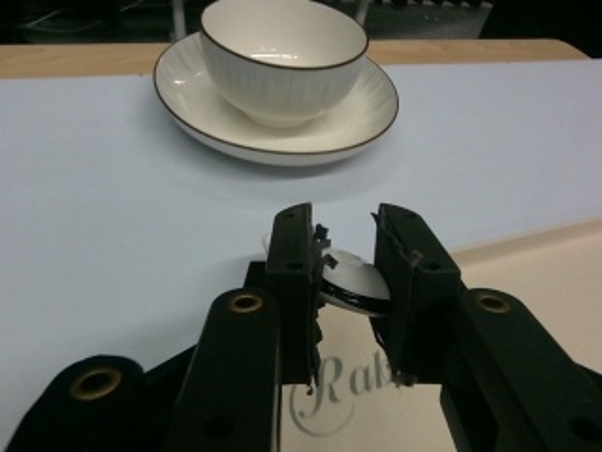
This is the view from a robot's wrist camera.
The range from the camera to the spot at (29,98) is 303 mm.
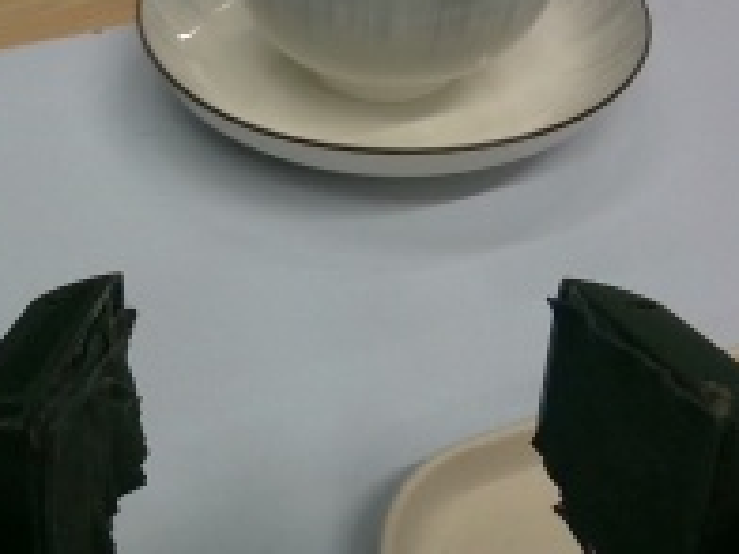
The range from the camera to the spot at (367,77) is 267 mm.
